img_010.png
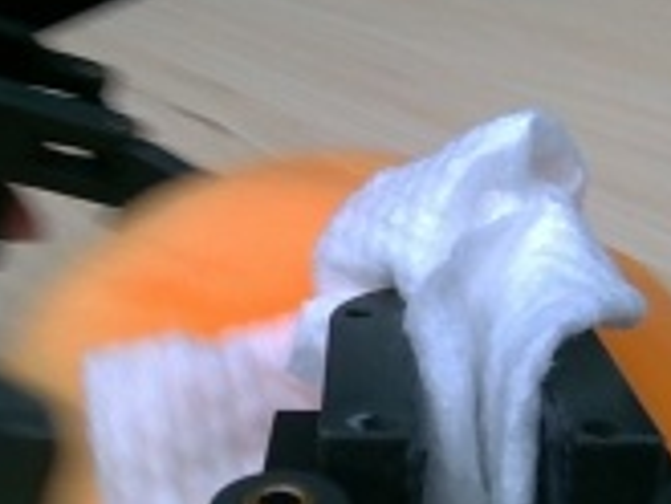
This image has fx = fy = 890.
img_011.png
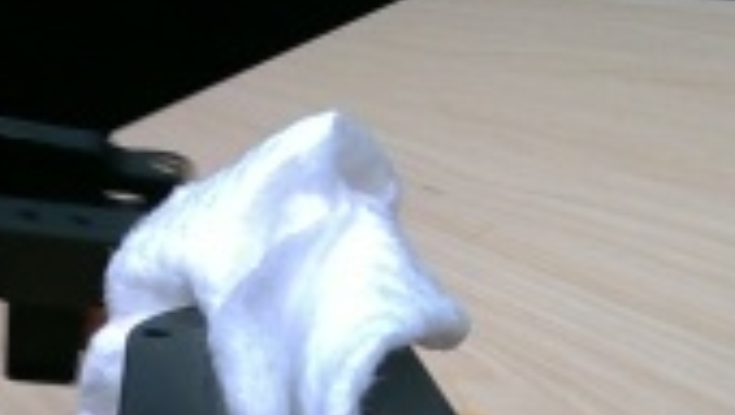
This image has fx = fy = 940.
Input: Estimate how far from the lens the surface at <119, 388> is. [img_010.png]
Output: 10.8 cm
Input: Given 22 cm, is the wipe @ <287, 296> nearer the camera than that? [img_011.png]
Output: yes
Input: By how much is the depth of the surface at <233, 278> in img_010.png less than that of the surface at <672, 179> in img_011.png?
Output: 30.7 cm
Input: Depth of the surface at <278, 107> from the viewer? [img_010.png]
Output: 40.9 cm
